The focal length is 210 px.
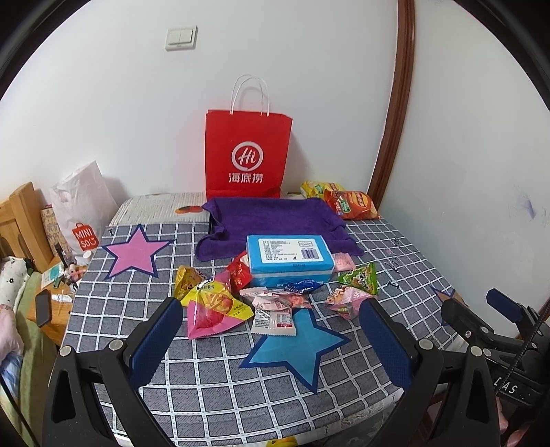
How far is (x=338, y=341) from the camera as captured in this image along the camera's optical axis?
0.295 meters

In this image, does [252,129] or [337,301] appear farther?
[252,129]

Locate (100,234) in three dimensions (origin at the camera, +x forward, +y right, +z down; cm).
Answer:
(48.8, -52.0, -0.9)

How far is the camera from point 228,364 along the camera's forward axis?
9.71 inches

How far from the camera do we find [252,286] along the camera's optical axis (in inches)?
14.44

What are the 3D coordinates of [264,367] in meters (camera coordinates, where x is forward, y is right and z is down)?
(0.252, -0.009, 0.179)

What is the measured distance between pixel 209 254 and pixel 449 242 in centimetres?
73.9

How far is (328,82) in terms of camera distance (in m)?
0.542

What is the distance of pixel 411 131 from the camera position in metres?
0.607

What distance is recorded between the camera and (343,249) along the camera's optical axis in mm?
478

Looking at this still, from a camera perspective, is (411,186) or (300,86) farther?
(411,186)

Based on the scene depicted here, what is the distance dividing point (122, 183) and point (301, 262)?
63.1 centimetres

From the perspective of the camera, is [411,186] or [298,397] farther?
[411,186]

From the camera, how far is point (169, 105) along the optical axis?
0.475m

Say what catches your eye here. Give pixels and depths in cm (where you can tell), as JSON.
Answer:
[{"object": "phone", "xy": [43, 308]}, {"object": "white shopping bag", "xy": [81, 213]}, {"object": "red paper bag", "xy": [248, 155], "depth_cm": 52.9}, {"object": "blue box", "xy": [290, 257], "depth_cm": 37.0}, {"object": "checked tablecloth", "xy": [206, 378], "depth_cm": 22.4}, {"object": "purple cloth", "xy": [275, 220], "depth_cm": 56.7}]

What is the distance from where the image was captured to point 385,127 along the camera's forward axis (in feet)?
2.255

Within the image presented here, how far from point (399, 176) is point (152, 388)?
97.4 centimetres

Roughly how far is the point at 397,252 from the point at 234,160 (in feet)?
1.697
